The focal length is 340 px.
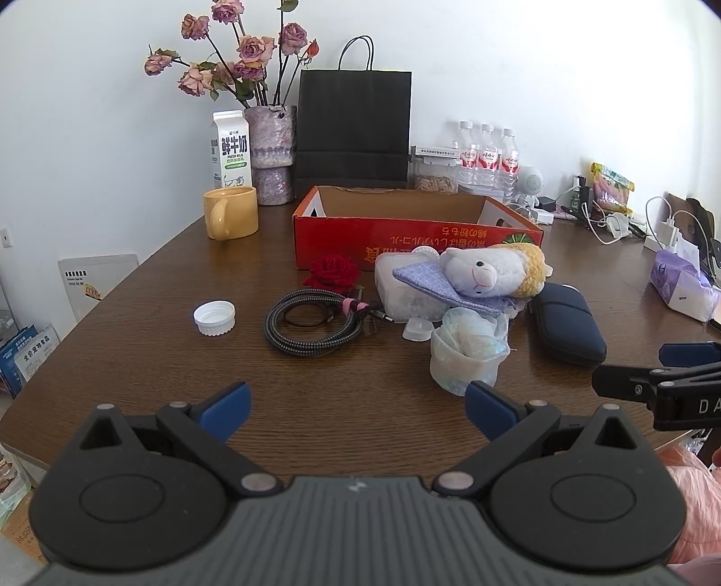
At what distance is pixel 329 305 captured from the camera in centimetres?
32.9

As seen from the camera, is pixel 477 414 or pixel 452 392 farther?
pixel 452 392

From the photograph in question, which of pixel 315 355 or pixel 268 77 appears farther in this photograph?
pixel 268 77

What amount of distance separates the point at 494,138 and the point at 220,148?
67.9 cm

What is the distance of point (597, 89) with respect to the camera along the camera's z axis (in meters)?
0.69

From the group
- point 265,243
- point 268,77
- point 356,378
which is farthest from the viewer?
point 268,77

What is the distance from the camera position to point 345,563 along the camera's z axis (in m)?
0.04

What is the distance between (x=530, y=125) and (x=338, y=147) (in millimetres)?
556

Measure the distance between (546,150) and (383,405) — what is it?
3.057 ft

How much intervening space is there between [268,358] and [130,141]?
91.3 cm

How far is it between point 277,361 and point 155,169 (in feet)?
2.79

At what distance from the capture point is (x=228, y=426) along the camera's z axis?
11.0 cm

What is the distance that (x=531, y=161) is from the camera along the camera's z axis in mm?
817

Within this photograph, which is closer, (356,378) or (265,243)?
(356,378)

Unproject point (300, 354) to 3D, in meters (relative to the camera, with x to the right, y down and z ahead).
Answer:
(-0.047, 0.043, 0.268)

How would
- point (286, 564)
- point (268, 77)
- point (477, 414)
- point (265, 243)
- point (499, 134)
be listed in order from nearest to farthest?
point (286, 564)
point (477, 414)
point (265, 243)
point (268, 77)
point (499, 134)

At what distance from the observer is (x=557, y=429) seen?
3.11 inches

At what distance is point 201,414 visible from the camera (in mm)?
93

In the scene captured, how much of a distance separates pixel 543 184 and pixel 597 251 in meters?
0.30

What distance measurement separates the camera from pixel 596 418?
2.89 inches

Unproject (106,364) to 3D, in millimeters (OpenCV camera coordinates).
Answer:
(-234, 59, 244)

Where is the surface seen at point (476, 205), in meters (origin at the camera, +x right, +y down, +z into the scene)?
(0.225, -0.183, 0.598)

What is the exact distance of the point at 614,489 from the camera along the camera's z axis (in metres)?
0.04
